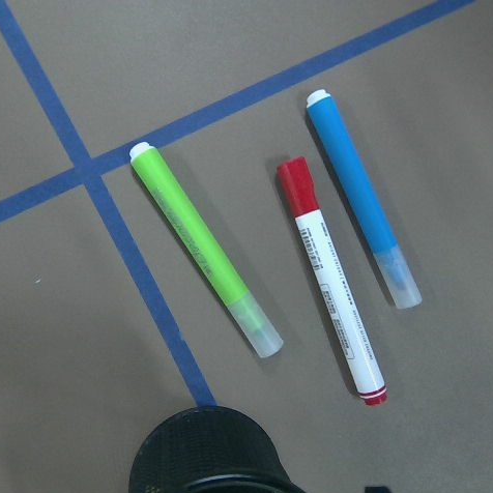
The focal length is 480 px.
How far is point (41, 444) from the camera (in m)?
0.250
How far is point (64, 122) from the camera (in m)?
0.259
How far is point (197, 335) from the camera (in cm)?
26.5
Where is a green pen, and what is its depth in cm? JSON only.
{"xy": [147, 161], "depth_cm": 25.2}
